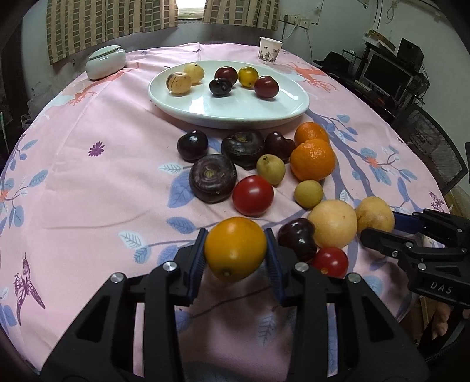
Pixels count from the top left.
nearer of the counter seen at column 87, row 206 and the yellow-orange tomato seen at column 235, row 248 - the yellow-orange tomato
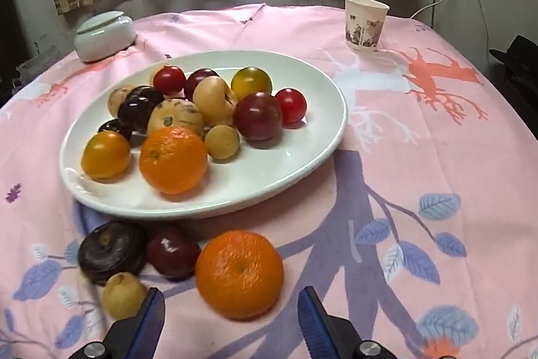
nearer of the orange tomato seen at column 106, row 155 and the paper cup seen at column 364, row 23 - the orange tomato
